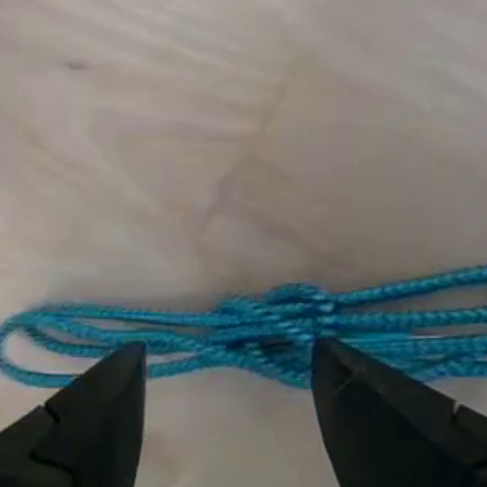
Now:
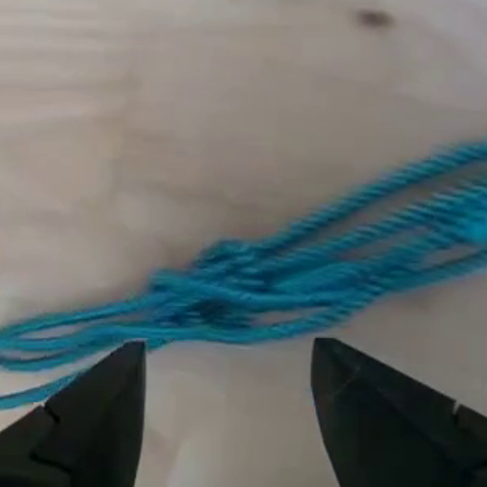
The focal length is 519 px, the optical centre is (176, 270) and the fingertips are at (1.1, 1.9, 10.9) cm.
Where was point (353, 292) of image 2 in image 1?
[416, 366]
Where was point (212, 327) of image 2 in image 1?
[267, 362]
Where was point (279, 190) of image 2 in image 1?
[372, 252]
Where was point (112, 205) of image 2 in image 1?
[207, 221]
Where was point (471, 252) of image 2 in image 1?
out of view
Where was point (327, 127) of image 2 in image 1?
[438, 207]
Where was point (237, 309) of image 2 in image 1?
[297, 352]
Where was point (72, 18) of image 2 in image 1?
[227, 36]
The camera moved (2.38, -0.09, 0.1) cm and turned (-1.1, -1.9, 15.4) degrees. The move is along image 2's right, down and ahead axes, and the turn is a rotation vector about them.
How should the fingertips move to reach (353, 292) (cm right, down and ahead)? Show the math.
In image 1: (416, 366)
Lens distortion: small
Corrected for the turn = (416, 366) rotated by (1.1, 1.9, -15.4) degrees = (452, 287)
Shift in x = 452 − 353 = 99 px
Pixels from centre = 452 − 176 = 276 px
Depth = (focal length × move right − pixels from centre × move ahead) ÷ shift = (519 × 2.38 − 276 × 0.1) ÷ 99 = (1235.22 − 27.6) ÷ 99 = 1207.62 ÷ 99 = 12.2 cm
Right of the camera = (x − centre x) × depth ÷ focal length = (353 − 176) × 12.2 ÷ 519 = 4.2 cm
Down from the camera = (y − centre y) × depth ÷ focal length = (292 − 270) × 12.2 ÷ 519 = 0.5 cm
Offset = (right, down, depth) − fingertips = (4.2, 0.5, 12.2) − (1.1, 1.9, 10.9) = (3.1, -1.4, 1.3) cm
Between the fingers? no
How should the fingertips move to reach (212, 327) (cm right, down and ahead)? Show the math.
In image 1: (267, 362)
Lens distortion: small
Corrected for the turn = (267, 362) rotated by (1.1, 1.9, -15.4) degrees = (304, 323)
Shift in x = 304 − 212 = 92 px
Pixels from centre = 304 − 176 = 128 px
Depth = (focal length × move right − pixels from centre × move ahead) ÷ shift = (519 × 2.38 − 128 × 0.1) ÷ 92 = (1235.22 − 12.8) ÷ 92 = 1222.42 ÷ 92 = 13.3 cm
Right of the camera = (x − centre x) × depth ÷ focal length = (212 − 176) × 13.3 ÷ 519 = 0.9 cm
Down from the camera = (y − centre y) × depth ÷ focal length = (327 − 270) × 13.3 ÷ 519 = 1.5 cm
Offset = (right, down, depth) − fingertips = (0.9, 1.5, 13.3) − (1.1, 1.9, 10.9) = (-0.2, -0.4, 2.4) cm
Between the fingers? no
